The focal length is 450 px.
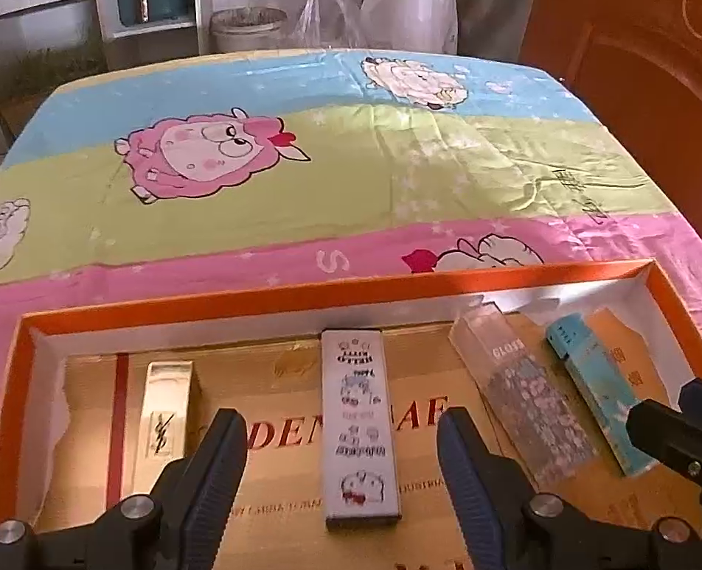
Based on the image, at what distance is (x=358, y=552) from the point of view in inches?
5.21

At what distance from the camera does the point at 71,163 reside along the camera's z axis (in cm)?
26.8

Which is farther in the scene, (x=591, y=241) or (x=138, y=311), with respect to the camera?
(x=591, y=241)

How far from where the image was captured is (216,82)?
0.350m

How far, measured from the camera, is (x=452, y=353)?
19.1 centimetres

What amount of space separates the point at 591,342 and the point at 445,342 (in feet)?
0.229

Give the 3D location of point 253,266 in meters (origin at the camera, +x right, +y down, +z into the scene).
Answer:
(-0.047, -0.009, 0.217)

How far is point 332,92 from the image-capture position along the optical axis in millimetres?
341

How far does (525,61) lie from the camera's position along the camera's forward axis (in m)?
0.833

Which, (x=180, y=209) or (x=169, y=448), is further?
(x=180, y=209)

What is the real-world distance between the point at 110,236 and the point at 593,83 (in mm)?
774

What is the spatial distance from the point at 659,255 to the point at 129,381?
319 millimetres

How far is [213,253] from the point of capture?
22.0 centimetres

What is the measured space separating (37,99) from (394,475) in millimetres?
1735

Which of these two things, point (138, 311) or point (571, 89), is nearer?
point (138, 311)

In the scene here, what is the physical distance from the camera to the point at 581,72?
26.61 inches

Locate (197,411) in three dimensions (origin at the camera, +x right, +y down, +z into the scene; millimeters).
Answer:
(-58, 47, 159)

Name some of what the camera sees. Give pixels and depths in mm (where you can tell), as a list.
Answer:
- striped cartoon-sheep cloth (276, 170): 269 mm
- orange-rimmed tray (276, 297): 170 mm
- teal box (593, 391): 172 mm
- gold box (166, 420): 141 mm
- clear patterned box (527, 398)
- white cartoon box (361, 428): 153 mm
